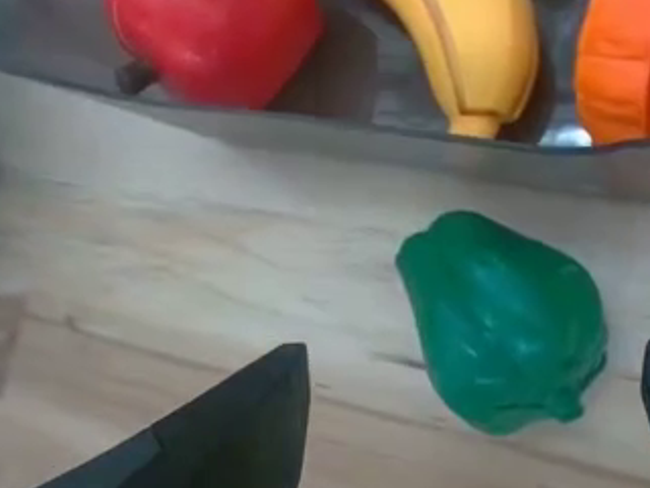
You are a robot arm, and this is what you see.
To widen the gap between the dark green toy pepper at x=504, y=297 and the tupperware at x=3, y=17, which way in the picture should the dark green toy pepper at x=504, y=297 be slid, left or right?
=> right
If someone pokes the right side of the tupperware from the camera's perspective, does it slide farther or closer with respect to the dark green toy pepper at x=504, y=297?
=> farther
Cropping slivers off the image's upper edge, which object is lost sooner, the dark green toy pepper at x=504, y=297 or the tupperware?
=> the tupperware
